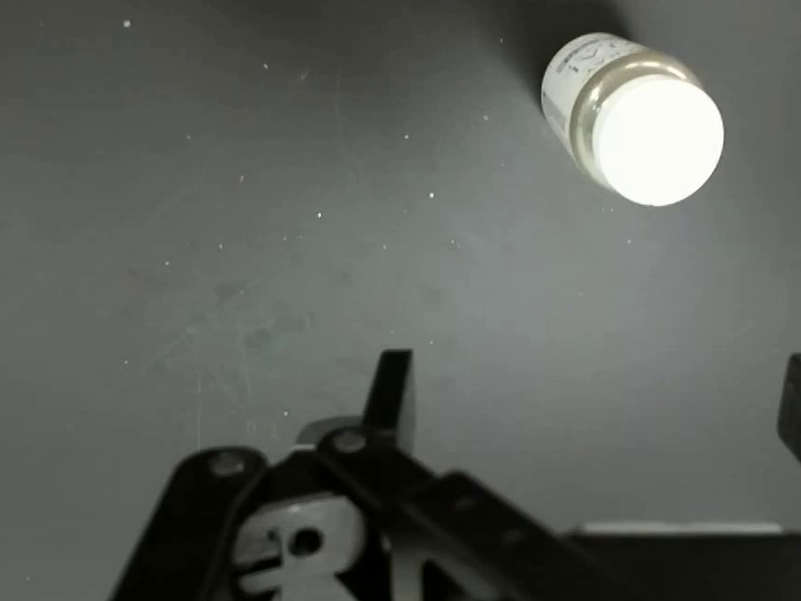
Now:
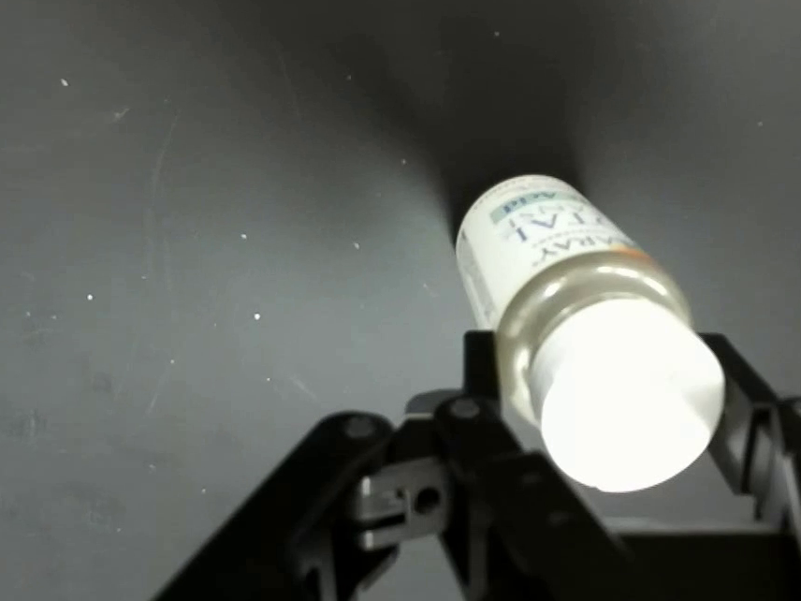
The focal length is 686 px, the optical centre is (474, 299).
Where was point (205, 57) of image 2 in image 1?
[345, 13]
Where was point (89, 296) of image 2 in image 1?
[318, 214]
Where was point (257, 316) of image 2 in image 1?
[432, 195]
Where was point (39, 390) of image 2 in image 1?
[305, 293]
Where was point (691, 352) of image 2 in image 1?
moved
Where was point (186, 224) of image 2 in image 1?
[365, 140]
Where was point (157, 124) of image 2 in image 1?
[328, 73]
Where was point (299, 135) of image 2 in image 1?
[422, 46]
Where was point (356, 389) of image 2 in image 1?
[517, 232]
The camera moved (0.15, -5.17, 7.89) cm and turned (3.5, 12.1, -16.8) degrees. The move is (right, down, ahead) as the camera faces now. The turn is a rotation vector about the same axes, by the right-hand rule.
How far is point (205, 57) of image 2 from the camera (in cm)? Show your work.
In image 1: (345, 13)
Lens distortion: small
Corrected for the turn = (345, 13) rotated by (-3.5, -12.1, 16.8) degrees = (281, 1)
Parallax in x = 281 − 205 = 76 px
Pixels from centre = 281 − 474 = -193 px
Depth = (focal length × move right − pixels from centre × move ahead) / parallax = (686 × 0.15 − (-193) × 7.89) / 76 = (102.9 − (-1522.77)) / 76 = 1625.67 / 76 = 21.4 cm
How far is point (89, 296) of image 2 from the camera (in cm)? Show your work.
In image 1: (318, 214)
Lens distortion: small
Corrected for the turn = (318, 214) rotated by (-3.5, -12.1, 16.8) degrees = (188, 185)
Parallax in y = 185 − 296 = -111 px
Pixels from centre = 185 − 299 = -114 px
Depth = (focal length × move down − pixels from centre × move ahead) / parallax = (686 × (-5.17) − (-114) × 7.89) / (-111) = (-3546.62 − (-899.46)) / (-111) = -2647.16 / (-111) = 23.8 cm
